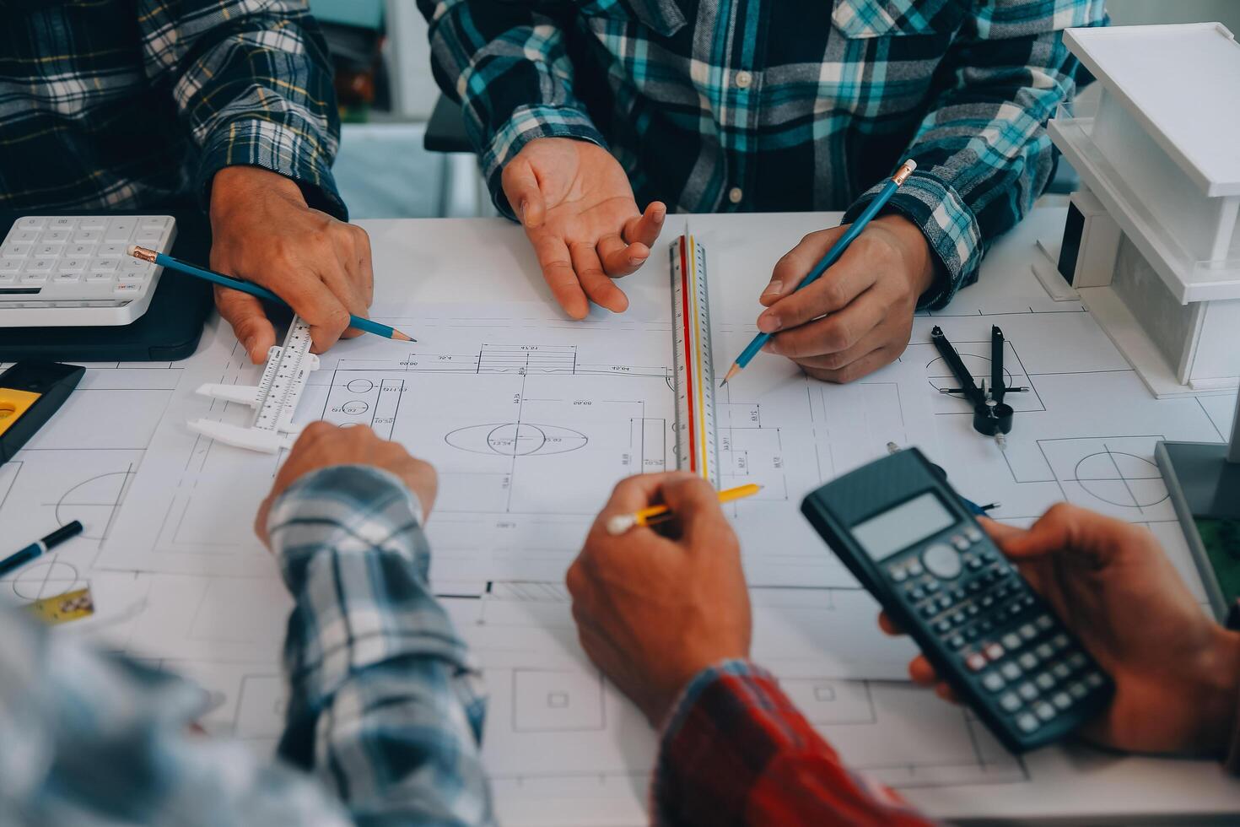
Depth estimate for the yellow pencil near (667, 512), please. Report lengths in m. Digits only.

0.769

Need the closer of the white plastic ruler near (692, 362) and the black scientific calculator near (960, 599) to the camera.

black scientific calculator

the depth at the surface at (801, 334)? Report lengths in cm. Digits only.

90.0

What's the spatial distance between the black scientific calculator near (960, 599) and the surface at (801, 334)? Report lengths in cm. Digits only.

23.0

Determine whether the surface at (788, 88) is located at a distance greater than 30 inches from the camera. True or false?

True

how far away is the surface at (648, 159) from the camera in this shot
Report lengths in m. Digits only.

1.223

